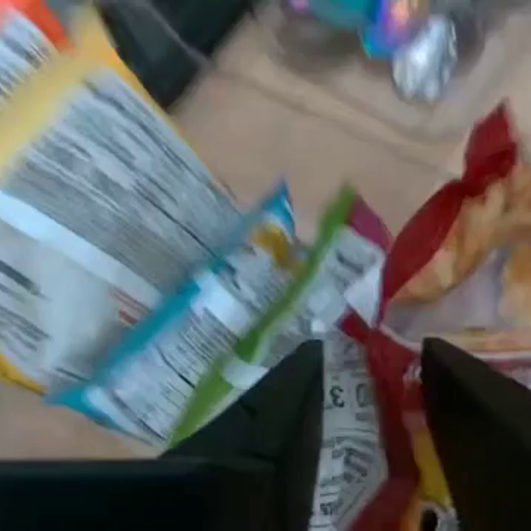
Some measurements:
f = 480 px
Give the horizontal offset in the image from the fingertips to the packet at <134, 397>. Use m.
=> 0.077 metres to the left
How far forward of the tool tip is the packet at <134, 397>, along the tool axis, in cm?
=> 4.6 centimetres
